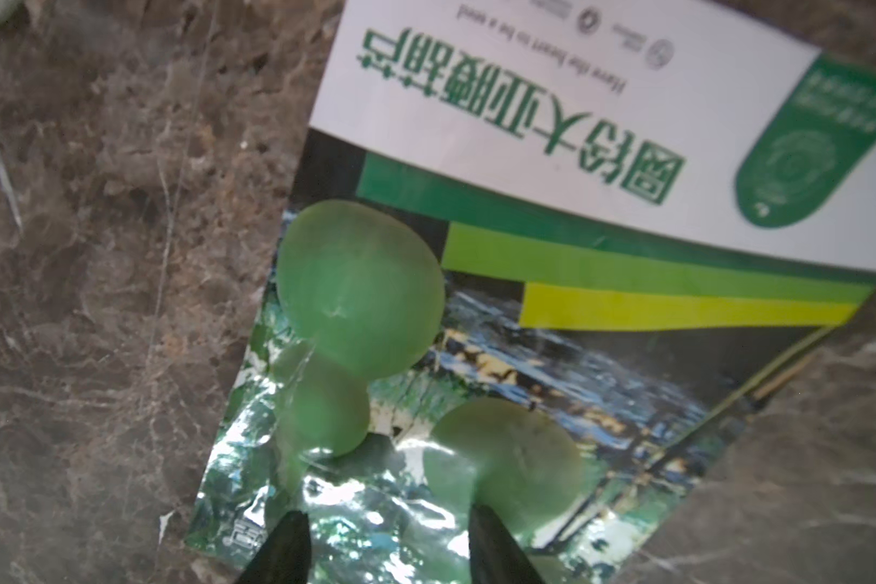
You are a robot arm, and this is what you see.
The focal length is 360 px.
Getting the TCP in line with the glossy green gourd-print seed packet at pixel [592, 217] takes 2 inches right and 3 inches up.
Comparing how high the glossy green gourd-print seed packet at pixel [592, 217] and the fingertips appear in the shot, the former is higher.
